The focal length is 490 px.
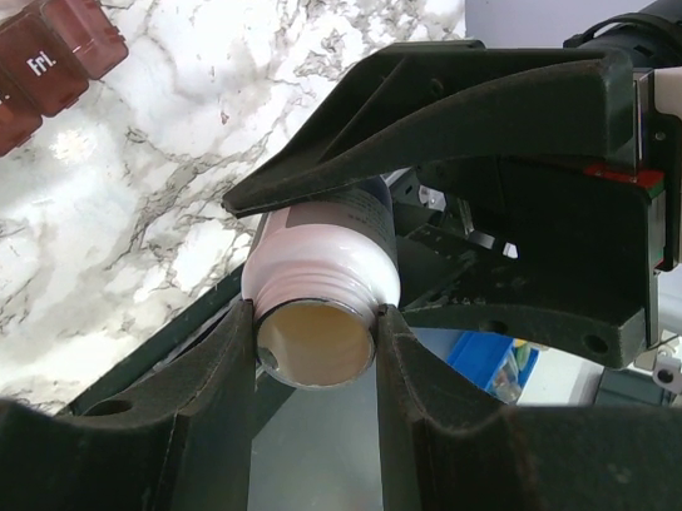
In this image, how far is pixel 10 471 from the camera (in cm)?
4.0

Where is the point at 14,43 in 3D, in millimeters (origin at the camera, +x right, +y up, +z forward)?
(-138, 90, 204)

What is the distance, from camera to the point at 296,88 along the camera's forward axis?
38.8 cm

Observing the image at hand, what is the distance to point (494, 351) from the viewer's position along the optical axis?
0.80 m

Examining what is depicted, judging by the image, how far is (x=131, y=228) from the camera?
0.30 m

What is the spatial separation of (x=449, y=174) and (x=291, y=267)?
84 millimetres

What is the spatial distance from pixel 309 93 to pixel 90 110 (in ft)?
0.61

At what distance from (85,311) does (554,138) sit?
0.878 feet

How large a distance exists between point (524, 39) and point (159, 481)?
70.0 cm

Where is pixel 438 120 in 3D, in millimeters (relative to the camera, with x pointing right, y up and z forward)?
(26, 37, 133)

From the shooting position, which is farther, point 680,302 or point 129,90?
point 680,302

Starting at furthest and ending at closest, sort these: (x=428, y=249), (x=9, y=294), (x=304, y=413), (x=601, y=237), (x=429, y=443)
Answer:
1. (x=304, y=413)
2. (x=9, y=294)
3. (x=428, y=249)
4. (x=601, y=237)
5. (x=429, y=443)

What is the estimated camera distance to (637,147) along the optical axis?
0.13 metres

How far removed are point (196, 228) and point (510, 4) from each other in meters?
0.52

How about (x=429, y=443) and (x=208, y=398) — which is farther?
(x=208, y=398)

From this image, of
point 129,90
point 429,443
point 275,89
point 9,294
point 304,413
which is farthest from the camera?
point 304,413

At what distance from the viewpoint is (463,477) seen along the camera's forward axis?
0.165 ft

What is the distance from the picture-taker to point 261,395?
43.3 centimetres

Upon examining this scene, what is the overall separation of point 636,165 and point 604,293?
0.147ft

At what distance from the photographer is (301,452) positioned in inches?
20.25

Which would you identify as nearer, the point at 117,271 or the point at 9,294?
the point at 9,294

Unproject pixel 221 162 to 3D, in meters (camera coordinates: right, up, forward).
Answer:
(-0.084, 0.065, 0.343)

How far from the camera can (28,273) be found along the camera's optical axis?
25.3cm
